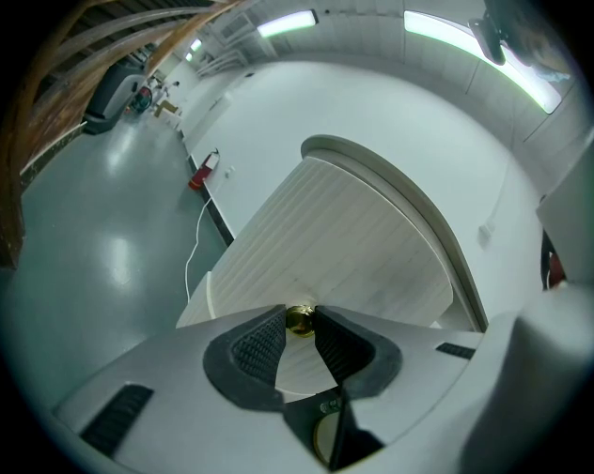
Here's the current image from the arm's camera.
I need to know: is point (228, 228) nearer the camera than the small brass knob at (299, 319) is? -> no
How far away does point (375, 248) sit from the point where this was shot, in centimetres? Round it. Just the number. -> 10
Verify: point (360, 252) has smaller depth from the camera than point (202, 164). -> yes
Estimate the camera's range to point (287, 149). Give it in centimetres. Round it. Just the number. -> 97
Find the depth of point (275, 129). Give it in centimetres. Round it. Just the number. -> 105
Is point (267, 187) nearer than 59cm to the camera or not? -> no
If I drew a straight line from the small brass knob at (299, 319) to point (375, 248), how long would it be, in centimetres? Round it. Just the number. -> 8
